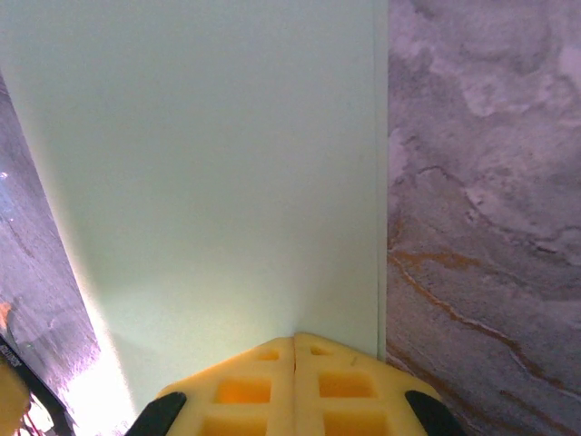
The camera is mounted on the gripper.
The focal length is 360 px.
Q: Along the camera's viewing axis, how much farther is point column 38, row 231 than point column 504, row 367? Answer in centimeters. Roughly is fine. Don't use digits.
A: Thirteen centimetres
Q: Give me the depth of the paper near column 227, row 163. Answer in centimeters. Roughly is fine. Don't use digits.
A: Eight centimetres
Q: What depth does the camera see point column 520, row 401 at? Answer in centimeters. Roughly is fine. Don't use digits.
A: Six centimetres
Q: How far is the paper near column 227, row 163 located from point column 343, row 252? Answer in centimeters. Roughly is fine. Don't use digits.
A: Three centimetres
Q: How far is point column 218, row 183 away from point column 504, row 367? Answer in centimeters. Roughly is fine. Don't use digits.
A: Seven centimetres
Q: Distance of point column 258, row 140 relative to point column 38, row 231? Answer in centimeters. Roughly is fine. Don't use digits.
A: Seventeen centimetres
